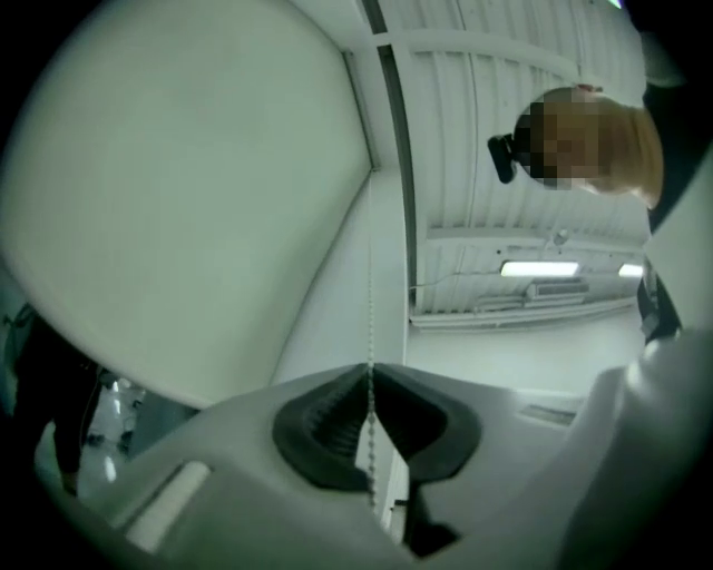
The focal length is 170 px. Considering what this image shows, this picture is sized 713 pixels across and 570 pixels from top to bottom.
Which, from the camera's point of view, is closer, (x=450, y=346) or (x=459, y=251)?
(x=459, y=251)

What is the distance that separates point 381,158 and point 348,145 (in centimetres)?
48.3

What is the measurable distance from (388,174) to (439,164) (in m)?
0.637

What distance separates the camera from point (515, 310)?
1.858 meters

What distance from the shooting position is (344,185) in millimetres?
537

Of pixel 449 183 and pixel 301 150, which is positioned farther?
pixel 449 183

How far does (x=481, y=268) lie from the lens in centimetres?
176.5

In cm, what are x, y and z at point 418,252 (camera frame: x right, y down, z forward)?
(55.0, -29.9, 155.9)

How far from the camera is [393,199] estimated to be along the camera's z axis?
0.582m

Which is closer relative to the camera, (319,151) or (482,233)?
(319,151)

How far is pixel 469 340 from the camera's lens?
7.207 ft

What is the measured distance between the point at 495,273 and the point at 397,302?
2.180 meters

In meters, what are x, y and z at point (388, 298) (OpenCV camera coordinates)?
(0.049, 0.029, 0.301)

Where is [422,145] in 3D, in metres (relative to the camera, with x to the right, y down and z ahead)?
(0.408, -0.919, 0.893)

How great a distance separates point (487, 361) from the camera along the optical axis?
1.933m

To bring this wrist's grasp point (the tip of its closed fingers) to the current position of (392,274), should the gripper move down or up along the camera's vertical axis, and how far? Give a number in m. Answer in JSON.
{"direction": "up", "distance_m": 0.071}

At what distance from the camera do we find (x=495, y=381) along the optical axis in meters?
1.726

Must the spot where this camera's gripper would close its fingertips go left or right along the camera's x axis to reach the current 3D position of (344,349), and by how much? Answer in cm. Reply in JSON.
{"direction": "left", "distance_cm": 3.5}

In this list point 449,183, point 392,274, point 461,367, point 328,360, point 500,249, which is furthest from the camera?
point 461,367

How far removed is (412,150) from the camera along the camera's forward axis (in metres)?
0.925

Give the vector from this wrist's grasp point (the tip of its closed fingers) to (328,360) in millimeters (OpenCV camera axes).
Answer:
(-61, 69, 138)

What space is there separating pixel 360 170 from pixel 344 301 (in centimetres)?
69.7

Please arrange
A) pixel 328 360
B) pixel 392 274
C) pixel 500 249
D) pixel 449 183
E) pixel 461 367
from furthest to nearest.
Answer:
1. pixel 461 367
2. pixel 500 249
3. pixel 449 183
4. pixel 392 274
5. pixel 328 360

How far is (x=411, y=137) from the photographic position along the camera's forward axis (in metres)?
0.862

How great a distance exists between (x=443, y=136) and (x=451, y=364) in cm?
257.6

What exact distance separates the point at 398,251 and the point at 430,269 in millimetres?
1712

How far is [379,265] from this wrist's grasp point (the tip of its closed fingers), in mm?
271
